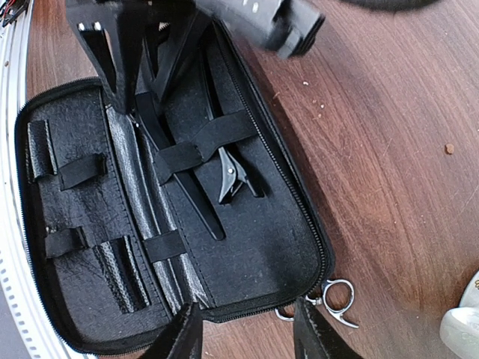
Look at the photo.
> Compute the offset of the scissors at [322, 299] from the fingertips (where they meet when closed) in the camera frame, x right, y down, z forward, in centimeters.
5.3, 3.0, 6.5
